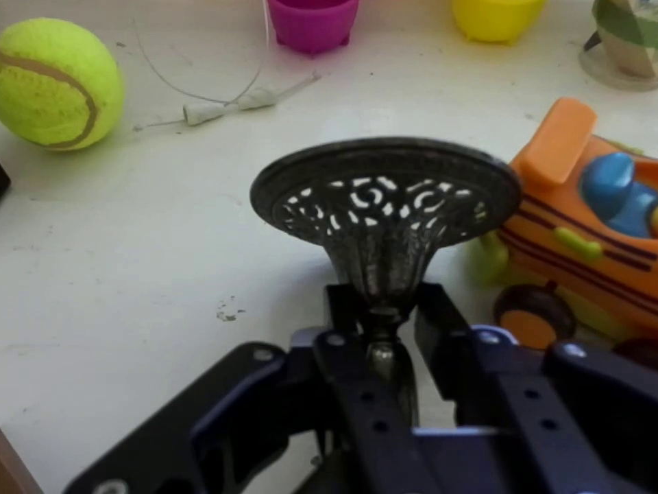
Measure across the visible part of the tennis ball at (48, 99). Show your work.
Real size ≈ 6.1 cm
Edge pixels: (32, 141), (77, 25)
Apparent size = √((77 - 32)² + (141 - 25)²) = 124 px
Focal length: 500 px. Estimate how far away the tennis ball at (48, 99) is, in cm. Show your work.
Depth = focal length · real size / apparent size = 500 · 6.1 / 124 = 24.6 cm
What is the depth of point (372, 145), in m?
0.134
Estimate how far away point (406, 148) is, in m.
0.133
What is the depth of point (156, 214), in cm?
24.8
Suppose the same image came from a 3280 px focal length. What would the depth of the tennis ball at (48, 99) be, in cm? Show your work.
Depth = focal length · real size / apparent size = 3280 · 6.1 / 124 = 161.4 cm
